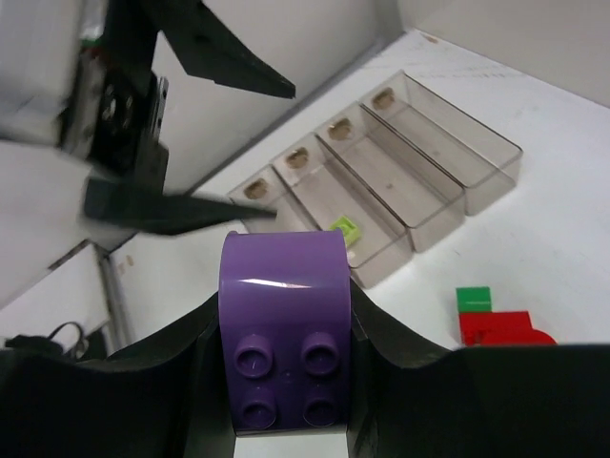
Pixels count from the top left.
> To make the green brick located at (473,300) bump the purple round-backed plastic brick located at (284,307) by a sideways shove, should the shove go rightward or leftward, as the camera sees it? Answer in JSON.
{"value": "leftward"}
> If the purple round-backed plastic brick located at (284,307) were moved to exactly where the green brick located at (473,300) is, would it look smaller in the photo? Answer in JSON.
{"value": "yes"}
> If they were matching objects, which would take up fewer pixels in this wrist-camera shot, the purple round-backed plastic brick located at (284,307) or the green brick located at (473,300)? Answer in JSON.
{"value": "the green brick"}
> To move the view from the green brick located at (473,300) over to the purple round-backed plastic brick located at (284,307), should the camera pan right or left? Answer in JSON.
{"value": "left"}
